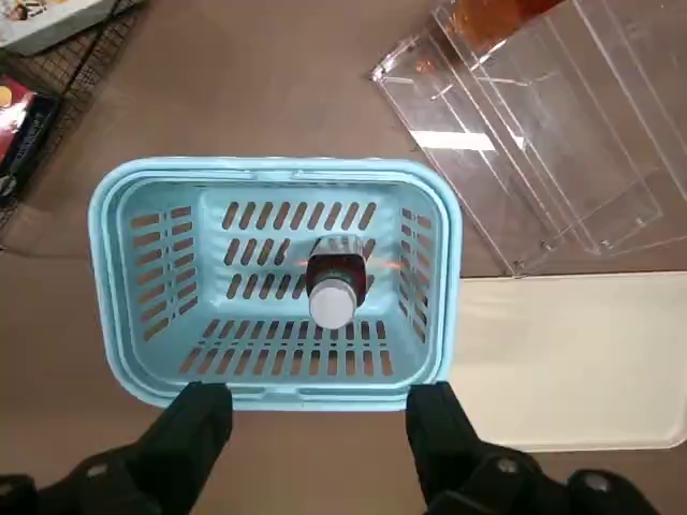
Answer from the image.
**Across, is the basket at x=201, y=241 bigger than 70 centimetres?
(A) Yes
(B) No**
(B)

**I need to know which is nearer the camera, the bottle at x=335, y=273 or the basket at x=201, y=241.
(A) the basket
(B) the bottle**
(B)

